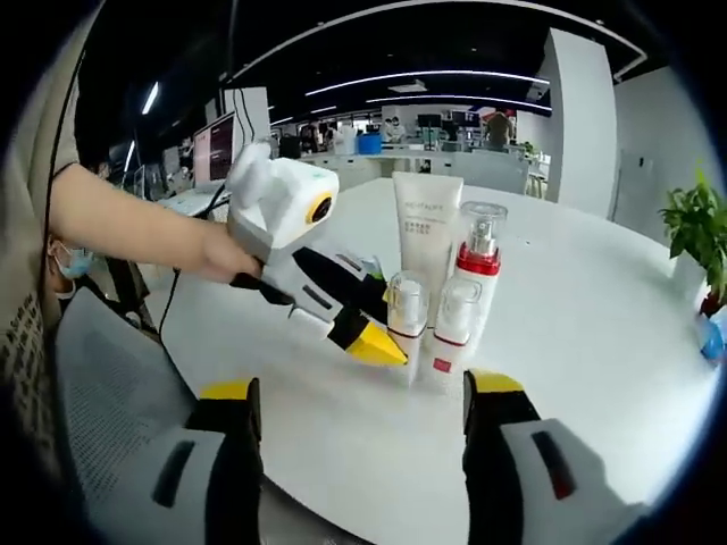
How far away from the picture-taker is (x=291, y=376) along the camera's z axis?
239 mm

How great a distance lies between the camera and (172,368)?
0.785ft

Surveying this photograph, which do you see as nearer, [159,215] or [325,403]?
[159,215]

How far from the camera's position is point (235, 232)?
6.30 inches

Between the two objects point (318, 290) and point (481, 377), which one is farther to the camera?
point (318, 290)

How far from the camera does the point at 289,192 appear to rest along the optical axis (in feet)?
0.462

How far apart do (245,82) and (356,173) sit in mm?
3333

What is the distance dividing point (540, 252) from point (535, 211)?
35.4cm

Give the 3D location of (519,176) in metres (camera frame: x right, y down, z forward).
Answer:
(0.772, -0.463, 0.914)

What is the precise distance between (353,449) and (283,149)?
3841mm

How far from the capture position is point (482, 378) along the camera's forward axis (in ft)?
0.294

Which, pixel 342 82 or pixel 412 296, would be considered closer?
pixel 412 296

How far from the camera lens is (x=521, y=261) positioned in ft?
1.298

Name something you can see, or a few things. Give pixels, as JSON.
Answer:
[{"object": "beige printed sleeve", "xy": [28, 330]}]

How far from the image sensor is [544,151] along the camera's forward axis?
3.308 metres

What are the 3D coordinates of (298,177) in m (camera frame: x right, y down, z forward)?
(-0.041, -0.061, 0.144)

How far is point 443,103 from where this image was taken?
4.244 meters

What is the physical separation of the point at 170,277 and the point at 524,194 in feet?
4.560
